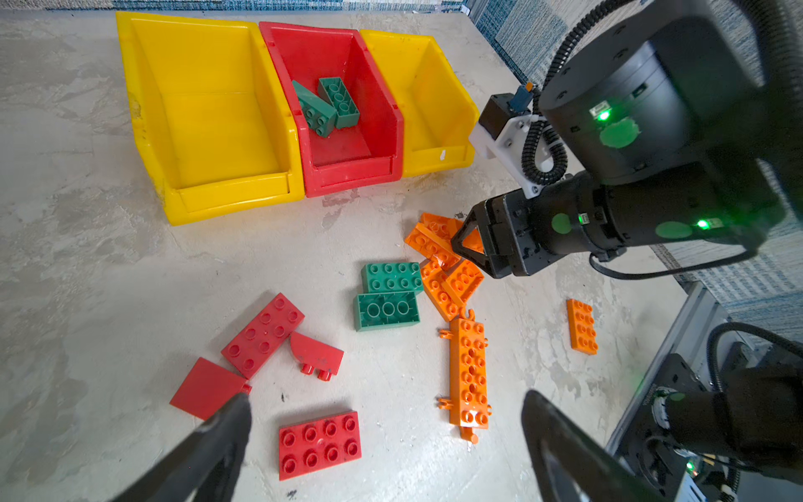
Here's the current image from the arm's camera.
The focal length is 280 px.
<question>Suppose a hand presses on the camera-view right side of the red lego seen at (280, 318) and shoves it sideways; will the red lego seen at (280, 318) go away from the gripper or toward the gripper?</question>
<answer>Away from the gripper</answer>
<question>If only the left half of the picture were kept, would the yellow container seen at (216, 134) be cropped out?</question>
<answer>No</answer>
